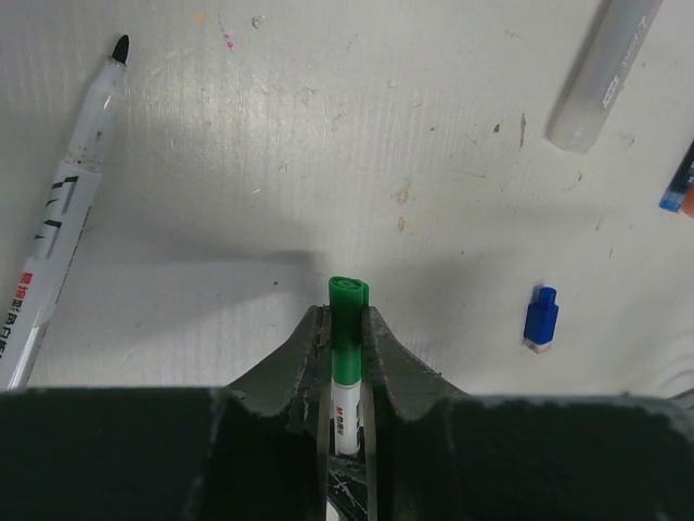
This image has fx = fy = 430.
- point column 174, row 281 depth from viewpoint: 14.2 cm
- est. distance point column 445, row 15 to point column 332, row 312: 11.3 cm
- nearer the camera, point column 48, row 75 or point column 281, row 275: point column 48, row 75
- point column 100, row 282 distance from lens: 13.1 cm
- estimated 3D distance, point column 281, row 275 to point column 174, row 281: 3.8 cm
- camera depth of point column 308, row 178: 15.1 cm
